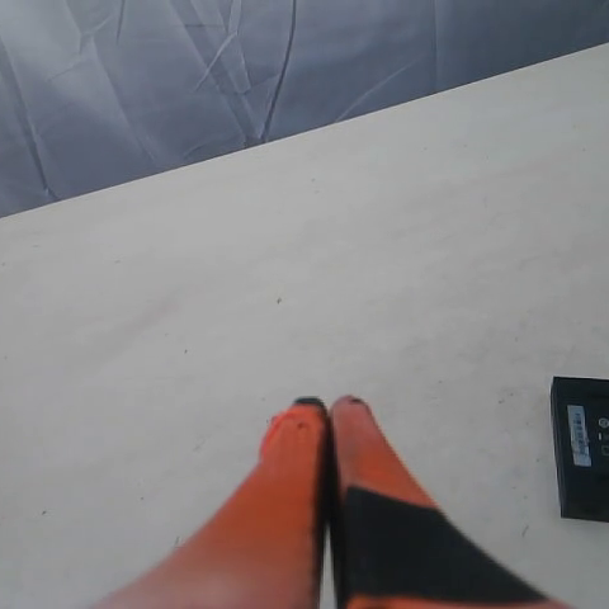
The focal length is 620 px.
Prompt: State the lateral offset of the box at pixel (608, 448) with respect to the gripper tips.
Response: Right 16.2 centimeters

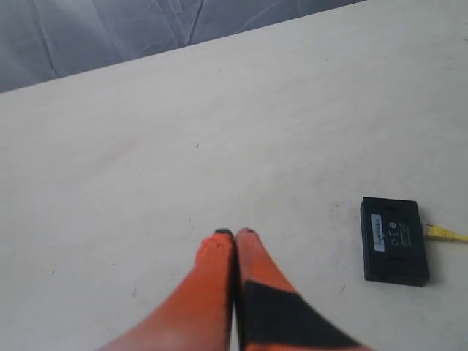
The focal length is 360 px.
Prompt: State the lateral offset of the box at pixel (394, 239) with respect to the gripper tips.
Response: Right 15.5 centimeters

